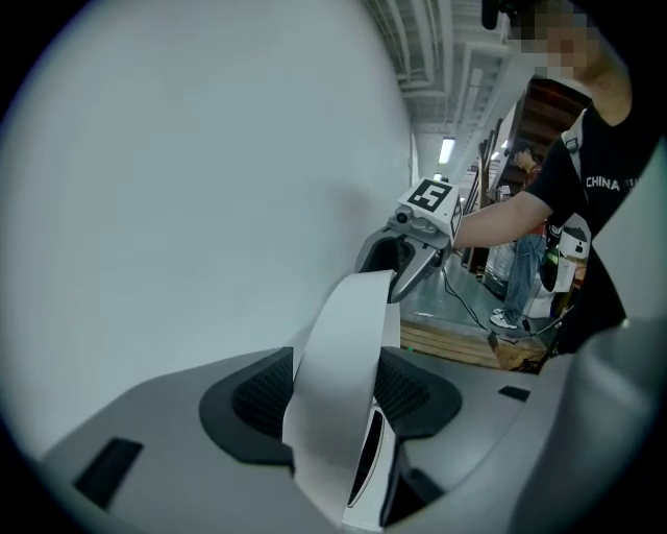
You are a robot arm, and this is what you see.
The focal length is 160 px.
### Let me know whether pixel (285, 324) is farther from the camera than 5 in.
Yes

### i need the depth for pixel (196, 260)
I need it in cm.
Close to 15 cm.

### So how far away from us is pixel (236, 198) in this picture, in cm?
About 17 cm from the camera.

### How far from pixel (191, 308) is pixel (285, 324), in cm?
I get 18 cm.

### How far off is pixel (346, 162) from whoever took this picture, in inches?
Pixel (346, 162) sits about 15 in away.

